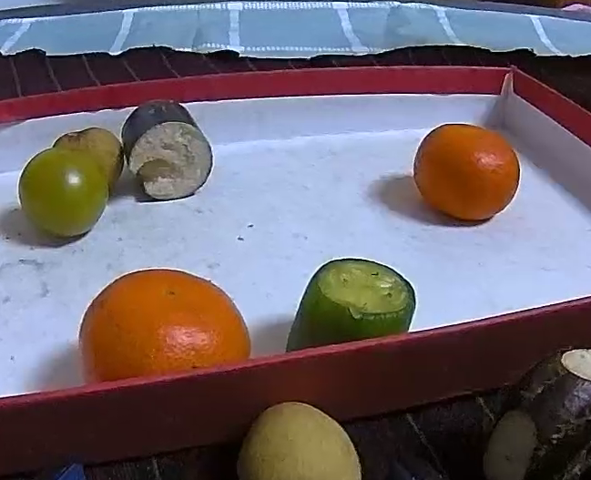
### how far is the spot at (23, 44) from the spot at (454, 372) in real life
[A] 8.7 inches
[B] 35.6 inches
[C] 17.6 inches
C

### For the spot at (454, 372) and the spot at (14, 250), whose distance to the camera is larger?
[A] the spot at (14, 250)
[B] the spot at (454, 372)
A

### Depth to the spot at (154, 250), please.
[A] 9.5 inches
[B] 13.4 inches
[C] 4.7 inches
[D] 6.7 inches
A

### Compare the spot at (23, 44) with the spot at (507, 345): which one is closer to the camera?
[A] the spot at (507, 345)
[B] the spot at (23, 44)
A

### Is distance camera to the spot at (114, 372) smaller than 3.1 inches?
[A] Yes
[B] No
B

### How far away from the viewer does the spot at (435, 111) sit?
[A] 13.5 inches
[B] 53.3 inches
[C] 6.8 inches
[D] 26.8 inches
A

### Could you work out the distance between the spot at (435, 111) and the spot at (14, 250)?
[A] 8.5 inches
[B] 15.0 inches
A

